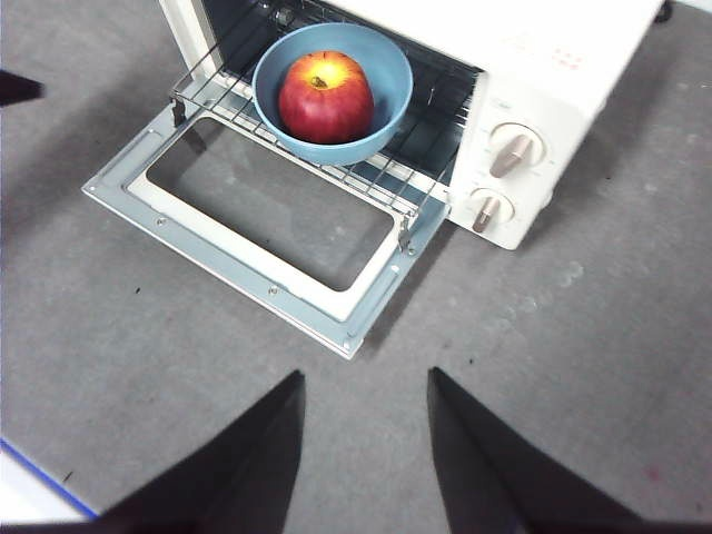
Q1. Robot gripper question: is the apple located at (325,94) more than 20 inches from the fingertips in a straight line? Reply YES or NO.
A1. NO

Q2. In the wrist camera's frame, what's the left/right, up/down and forward/back translation from the apple located at (325,94) to the blue bowl located at (382,60)?
A2. right: 1.6 inches; up: 1.5 inches; forward: 1.4 inches

